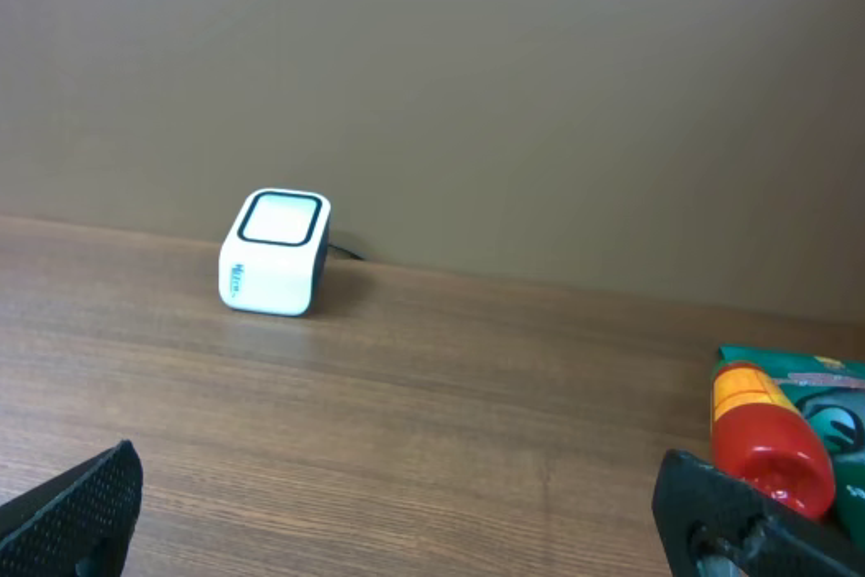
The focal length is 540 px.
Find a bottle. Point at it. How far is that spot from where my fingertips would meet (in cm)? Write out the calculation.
Where the fingertips would meet: at (396, 475), depth ≈ 9.5 cm
Bottle: at (767, 446), depth ≈ 31.0 cm
Ahead = object depth - fingertip depth = 31.0 - 9.5 = 21.5 cm
Right of the fingertips ≈ 21.7 cm
Down from the fingertips ≈ 6.3 cm
Straight-line distance = √(ahead² + right² + down²) = √(21.5² + 21.7² + 6.3²) = 31.2 cm
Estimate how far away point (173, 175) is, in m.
0.630
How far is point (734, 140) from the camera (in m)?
0.542
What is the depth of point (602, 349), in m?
0.508
